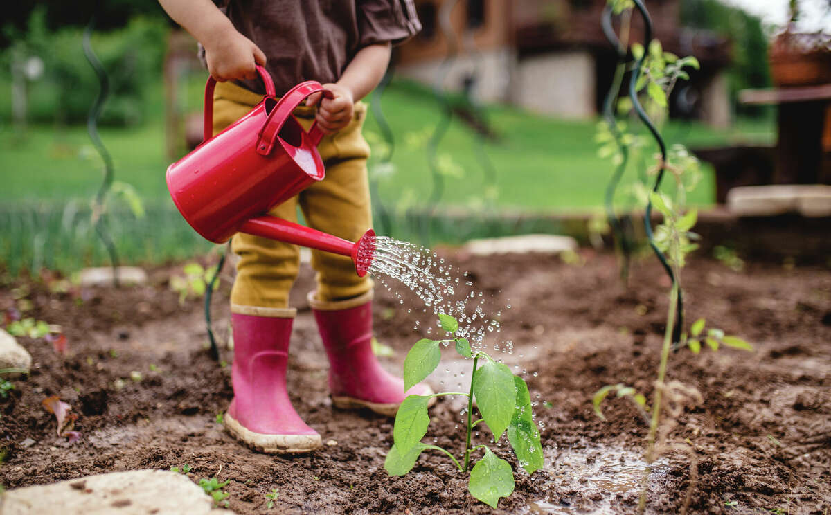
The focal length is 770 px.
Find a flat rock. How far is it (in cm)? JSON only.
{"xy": [522, 244], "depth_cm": 235.9}
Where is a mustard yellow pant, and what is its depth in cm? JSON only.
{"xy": [316, 208], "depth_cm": 121.9}
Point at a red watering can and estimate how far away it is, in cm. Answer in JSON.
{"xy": [257, 174], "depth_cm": 105.0}
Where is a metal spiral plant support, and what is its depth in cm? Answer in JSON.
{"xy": [618, 141], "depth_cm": 166.2}
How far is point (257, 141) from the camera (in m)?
1.044
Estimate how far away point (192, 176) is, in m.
1.057
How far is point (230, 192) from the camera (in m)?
1.054
